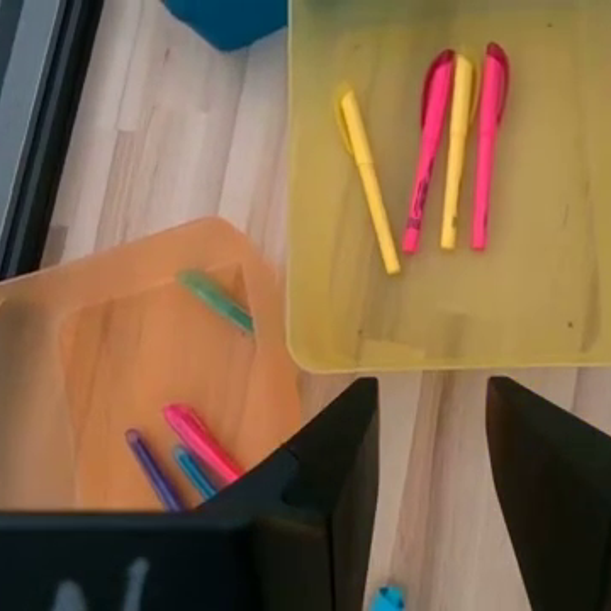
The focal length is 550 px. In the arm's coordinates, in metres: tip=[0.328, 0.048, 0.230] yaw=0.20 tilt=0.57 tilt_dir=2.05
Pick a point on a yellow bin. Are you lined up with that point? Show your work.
Yellow bin: at (535, 302)
Spot straight below the gripper: (471, 417)
Gap right in the image ~ 0.042 m
Gap up in the image ~ 0.070 m
Image right, in the arm's axes = (cos(yaw), sin(yaw)) = (cos(0.20), sin(0.20)) = (0.980, 0.199)
Image up, in the arm's axes = (-sin(yaw), cos(yaw)) = (-0.199, 0.980)
Move = gap right * image right + gap up * image up = 0.042 * (0.980, 0.199) + 0.070 * (-0.199, 0.980) = (0.027, 0.077) m
Goal = tip + move = (0.328, 0.048) + (0.027, 0.077) = (0.355, 0.125) m
Length of the move = sqrt(0.027**2 + 0.077**2) = 0.082 m
Lined up (within 0.02 m)? 0.082 >= 0.02, so no
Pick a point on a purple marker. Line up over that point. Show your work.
Purple marker: at (162, 484)
Spot straight below the gripper: (471, 417)
Gap right in the image ~ -0.203 m
Gap up in the image ~ -0.043 m
Image right, in the arm's axes = (cos(yaw), sin(yaw)) = (cos(0.20), sin(0.20)) = (0.980, 0.199)
Image up, in the arm's axes = (-sin(yaw), cos(yaw)) = (-0.199, 0.980)
Move = gap right * image right + gap up * image up = -0.203 * (0.980, 0.199) + (-0.043) * (-0.199, 0.980) = (-0.190, -0.083) m
Goal = tip + move = (0.328, 0.048) + (-0.190, -0.083) = (0.138, -0.035) m
Length of the move = sqrt((-0.190)**2 + (-0.083)**2) = 0.207 m
Lined up before the move (within 0.02 m)? 0.207 >= 0.02, so no
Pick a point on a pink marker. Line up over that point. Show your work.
Pink marker: at (496, 65)
Spot straight below the gripper: (471, 417)
Gap right in the image ~ 0.024 m
Gap up in the image ~ 0.224 m
Image right, in the arm's axes = (cos(yaw), sin(yaw)) = (cos(0.20), sin(0.20)) = (0.980, 0.199)
Image up, in the arm's axes = (-sin(yaw), cos(yaw)) = (-0.199, 0.980)
Move = gap right * image right + gap up * image up = 0.024 * (0.980, 0.199) + 0.224 * (-0.199, 0.980) = (-0.021, 0.224) m
Goal = tip + move = (0.328, 0.048) + (-0.021, 0.224) = (0.307, 0.272) m
Length of the move = sqrt((-0.021)**2 + 0.224**2) = 0.225 m
Lined up before the move (within 0.02 m)? 0.225 >= 0.02, so no
